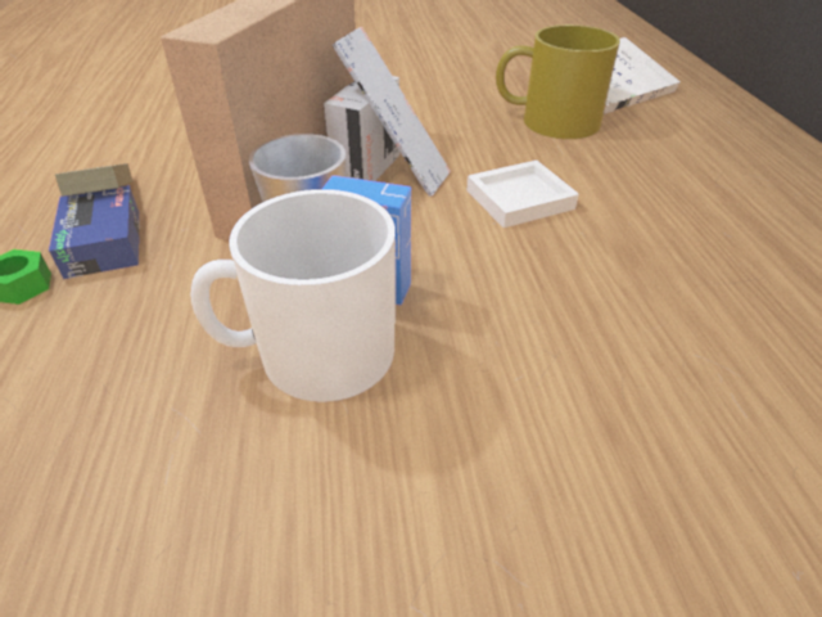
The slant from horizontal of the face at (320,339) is 89°.
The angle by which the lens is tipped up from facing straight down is 48°.
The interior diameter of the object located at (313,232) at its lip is 8.5 cm.
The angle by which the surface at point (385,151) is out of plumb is 0°.
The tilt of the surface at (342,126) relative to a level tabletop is 90°.
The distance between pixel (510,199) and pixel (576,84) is 16.3 cm.
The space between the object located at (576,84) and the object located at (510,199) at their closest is 8.7 cm.
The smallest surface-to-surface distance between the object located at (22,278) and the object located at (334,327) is 16.6 cm.
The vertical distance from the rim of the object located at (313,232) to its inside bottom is 9.1 cm.
